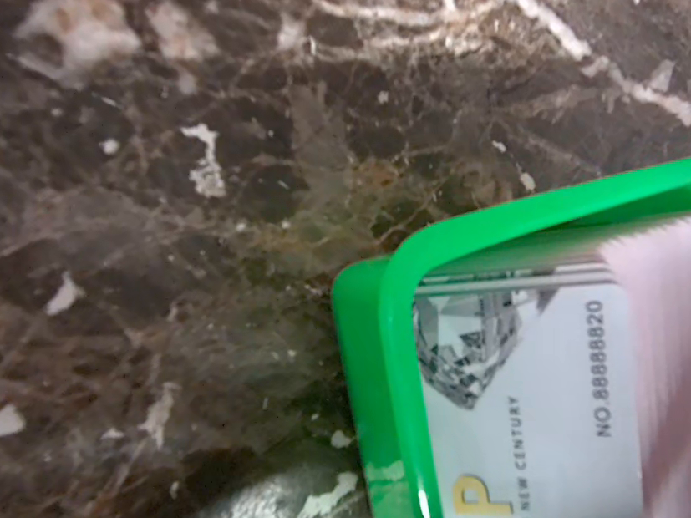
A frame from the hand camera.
How far are the spot at pixel (124, 344) and the spot at pixel (559, 297) from each other, in meters? Answer in a sentence.
Answer:
Measured in 3D, the distance from the spot at pixel (124, 344) to the spot at pixel (559, 297) is 0.077 m.
How far are the spot at pixel (252, 121) and the spot at pixel (618, 386) from each other, in meters? Answer in a sentence.
Answer:
Measured in 3D, the distance from the spot at pixel (252, 121) to the spot at pixel (618, 386) is 0.083 m.
How far are the spot at pixel (491, 271) and the spot at pixel (561, 45) from each other, in meters? Answer in a sentence.
Answer:
Measured in 3D, the distance from the spot at pixel (491, 271) to the spot at pixel (561, 45) is 0.075 m.
What depth would a depth sensor at the camera report for the spot at pixel (252, 121), in meters? Answer in a sentence.
Answer:
The spot at pixel (252, 121) lies at roughly 0.111 m from the camera.
the spot at pixel (491, 271) further than 0.07 m from cam
Answer:
yes
Camera distance of the spot at pixel (559, 297), in meters? Answer in a sentence.
Answer:
The camera is separated from the spot at pixel (559, 297) by 0.097 m.
Which is further off, the spot at pixel (561, 45) or the spot at pixel (618, 386)? Answer in a sentence.
Answer:
Between the spot at pixel (561, 45) and the spot at pixel (618, 386), the more distant from the lens is the spot at pixel (561, 45).
What's the distance to the spot at pixel (464, 402) from the camera position, in meters? Answer in a sentence.
Answer:
The camera sees the spot at pixel (464, 402) at a depth of 0.109 m.
